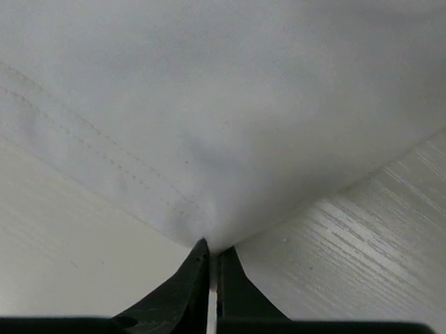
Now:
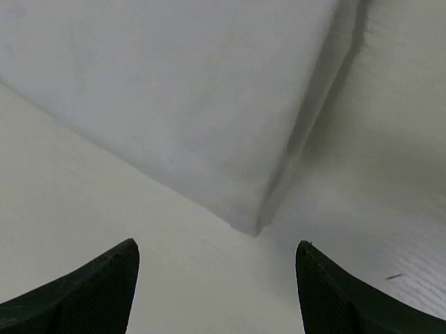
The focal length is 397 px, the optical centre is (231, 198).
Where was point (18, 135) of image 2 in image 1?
out of view
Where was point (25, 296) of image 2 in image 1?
on the gripper
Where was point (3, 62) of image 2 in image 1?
out of view
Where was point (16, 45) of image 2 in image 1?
out of view
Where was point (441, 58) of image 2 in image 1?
out of view
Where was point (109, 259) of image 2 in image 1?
on the gripper
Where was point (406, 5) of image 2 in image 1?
out of view
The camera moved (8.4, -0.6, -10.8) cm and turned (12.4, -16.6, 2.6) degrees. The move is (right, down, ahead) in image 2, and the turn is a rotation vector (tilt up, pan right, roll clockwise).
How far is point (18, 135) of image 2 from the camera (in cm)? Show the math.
Same point in image 1: out of view, so can't triangulate
Depth by eye ≈ 25.3 cm
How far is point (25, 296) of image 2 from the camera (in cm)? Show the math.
Same point in image 1: it moves with the camera, so can't triangulate
Depth by eye ≈ 8.9 cm
